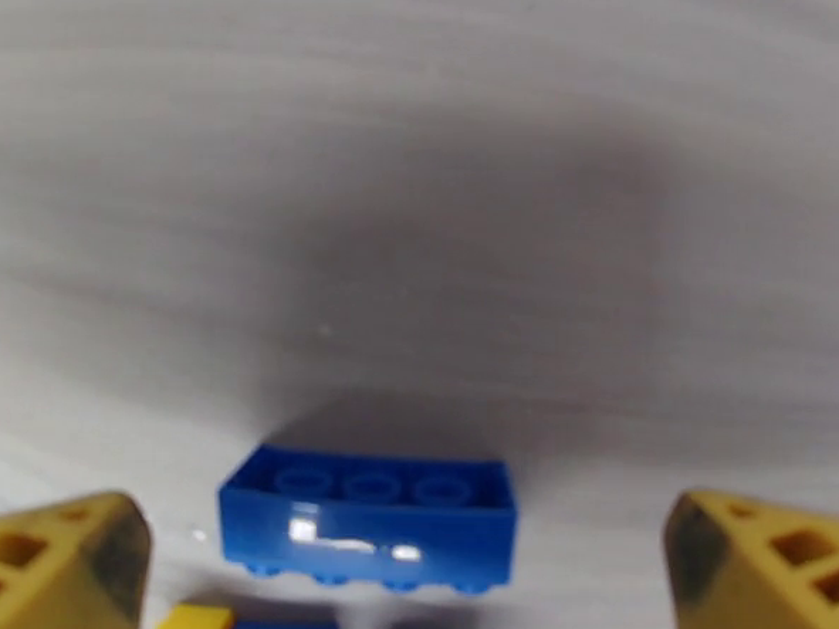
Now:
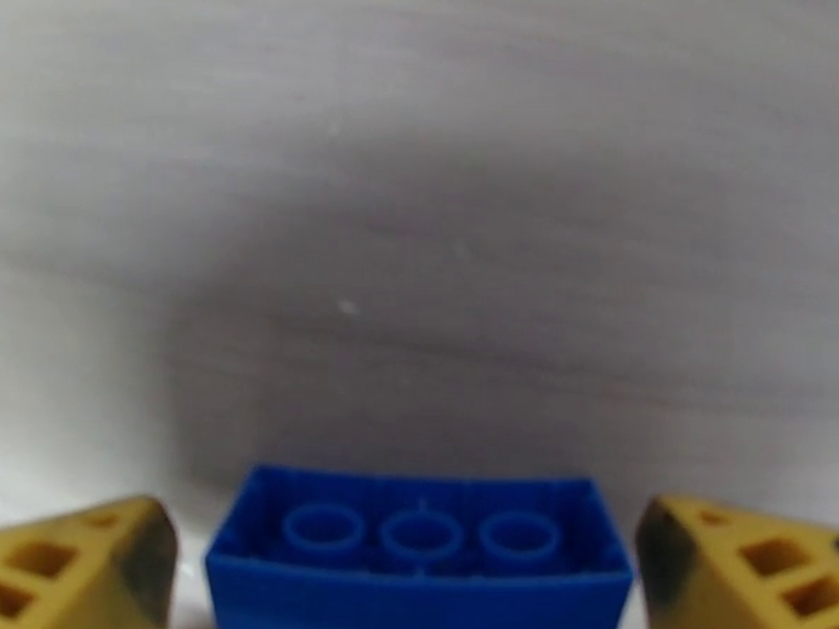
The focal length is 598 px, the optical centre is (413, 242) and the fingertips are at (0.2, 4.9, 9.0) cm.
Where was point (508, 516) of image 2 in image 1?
[437, 480]
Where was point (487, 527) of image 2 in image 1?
[420, 485]
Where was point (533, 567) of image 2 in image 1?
[448, 505]
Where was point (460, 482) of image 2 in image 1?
[405, 460]
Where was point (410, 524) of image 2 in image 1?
[365, 482]
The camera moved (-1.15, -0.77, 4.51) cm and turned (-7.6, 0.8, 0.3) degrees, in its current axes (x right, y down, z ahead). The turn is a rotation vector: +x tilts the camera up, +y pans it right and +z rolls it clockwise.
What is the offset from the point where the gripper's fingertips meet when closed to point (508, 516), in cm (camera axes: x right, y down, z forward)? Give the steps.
Same point in image 1: (437, 480)
Lens distortion: small
Without the rotation = (437, 480) rotated by (7.6, -0.8, -0.3) degrees = (429, 392)
Parallax in y = 392 − 516 = -124 px
Pixels from centre = 392 − 242 = 150 px
Depth = (focal length × move down − pixels from centre × move ahead) / parallax = (598 × (-0.77) − 150 × 4.51) / (-124) = (-460.46 − 676.5) / (-124) = -1136.96 / (-124) = 9.2 cm
Right of the camera ≈ 1.6 cm
Down from the camera ≈ 4.6 cm
Offset = (right, down, depth) − fingertips = (1.6, 4.6, 9.2) − (0.2, 4.9, 9.0) = (1.4, -0.3, 0.2) cm
Between the fingers? yes
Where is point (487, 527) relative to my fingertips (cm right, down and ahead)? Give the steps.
Same point in image 1: (420, 485)
Lens distortion: small
Without the rotation = (420, 485) rotated by (7.6, -0.8, -0.3) degrees = (413, 397)
Parallax in y = 397 − 527 = -130 px
Pixels from centre = 397 − 242 = 155 px
Depth = (focal length × move down − pixels from centre × move ahead) / parallax = (598 × (-0.77) − 155 × 4.51) / (-130) = (-460.46 − 699.05) / (-130) = -1159.51 / (-130) = 8.9 cm
Right of the camera ≈ 1.2 cm
Down from the camera ≈ 4.7 cm
Offset = (right, down, depth) − fingertips = (1.2, 4.7, 8.9) − (0.2, 4.9, 9.0) = (1.0, -0.2, -0.1) cm
Between the fingers? yes
